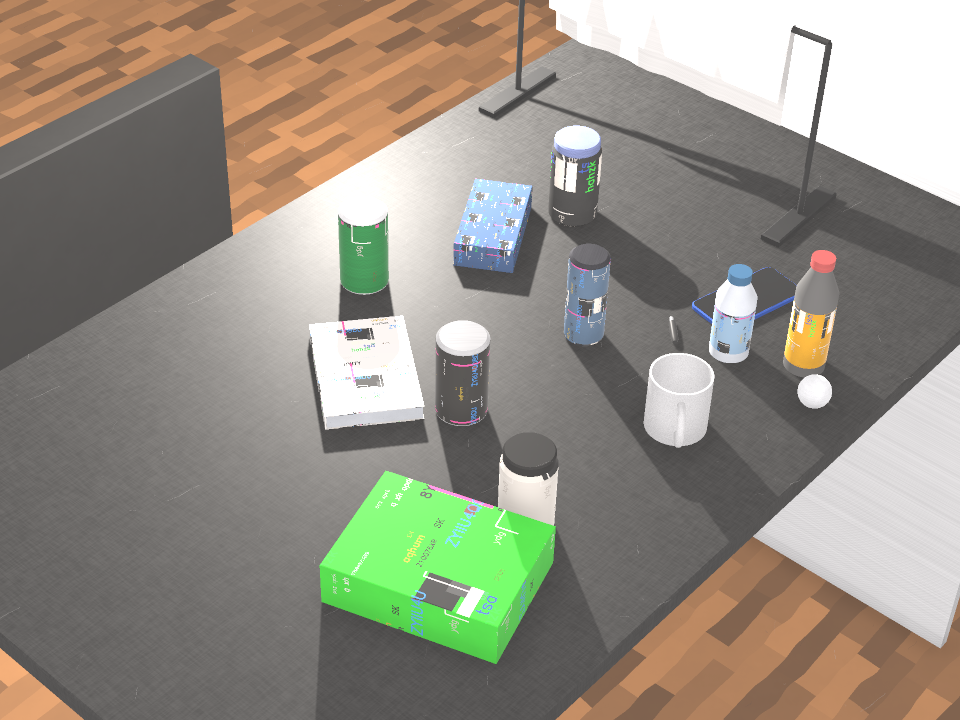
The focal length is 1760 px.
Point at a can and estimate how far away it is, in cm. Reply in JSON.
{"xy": [363, 245], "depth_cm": 231.7}
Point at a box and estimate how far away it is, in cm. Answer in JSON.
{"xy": [438, 565], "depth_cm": 191.9}
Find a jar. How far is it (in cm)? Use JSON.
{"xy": [575, 176], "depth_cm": 244.3}
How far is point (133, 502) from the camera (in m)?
2.066
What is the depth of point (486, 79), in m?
4.439
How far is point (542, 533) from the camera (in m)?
1.959
